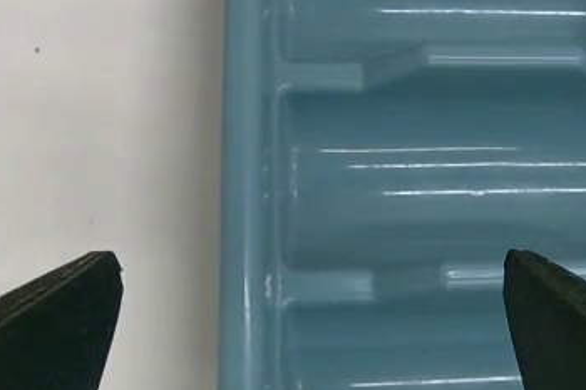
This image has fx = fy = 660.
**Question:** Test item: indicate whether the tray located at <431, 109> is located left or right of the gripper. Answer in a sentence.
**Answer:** To line up with the tray located at <431, 109>, the gripper must shift right.

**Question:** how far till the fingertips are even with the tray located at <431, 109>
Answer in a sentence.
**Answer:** Measured along the approach axis, the fingertips are short of the tray located at <431, 109> by 0.195 metres.

